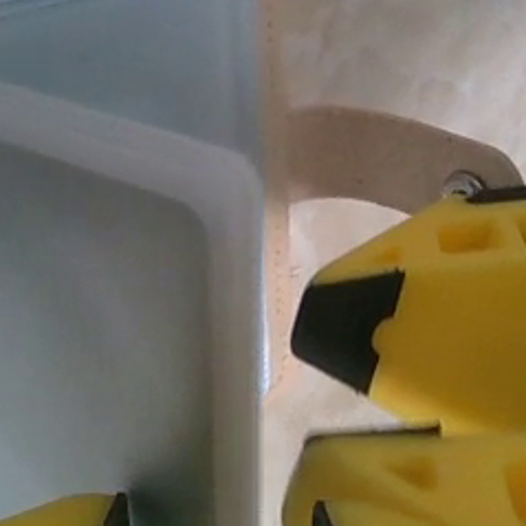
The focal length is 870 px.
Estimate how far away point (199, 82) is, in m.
0.16
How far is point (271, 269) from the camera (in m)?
0.19
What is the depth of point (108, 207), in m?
0.09
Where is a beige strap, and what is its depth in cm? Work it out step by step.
Position in the image: (364, 155)
Endpoints: (288, 151), (518, 174)
Apparent size = √((518 − 288)² + (174 − 151)²) = 231 px
Actual size ≈ 4.7 cm
Distance from the camera = focal length × actual size / apparent size = 870 × 4.7 / 231 = 17.7 cm
